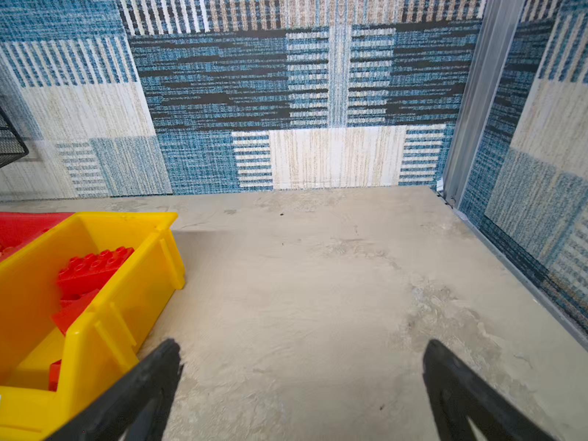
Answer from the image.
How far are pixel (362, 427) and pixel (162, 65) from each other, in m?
0.520 m

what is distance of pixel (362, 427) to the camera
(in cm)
17.8 cm

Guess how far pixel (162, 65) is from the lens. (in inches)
16.3 in

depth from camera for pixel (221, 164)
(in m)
0.494 m

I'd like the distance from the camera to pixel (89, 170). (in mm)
505 mm

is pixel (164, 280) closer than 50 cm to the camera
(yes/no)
yes

